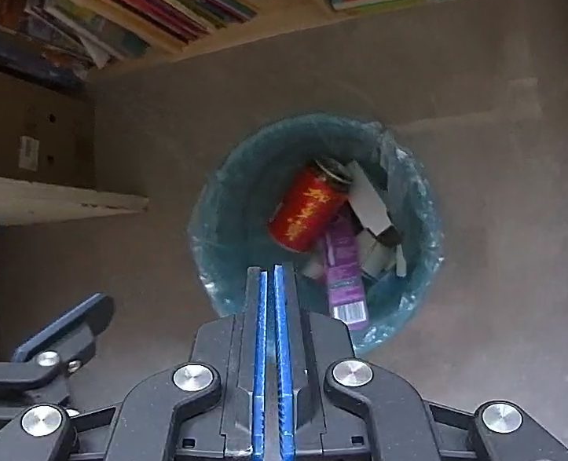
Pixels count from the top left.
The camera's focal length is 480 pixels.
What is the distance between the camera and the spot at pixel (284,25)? about 30.6 inches
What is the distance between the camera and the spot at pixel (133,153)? about 35.6 inches
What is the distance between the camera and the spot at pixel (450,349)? about 26.6 inches
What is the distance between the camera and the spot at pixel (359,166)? about 22.2 inches
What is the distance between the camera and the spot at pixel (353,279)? about 22.8 inches
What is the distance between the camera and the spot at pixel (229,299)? about 20.0 inches
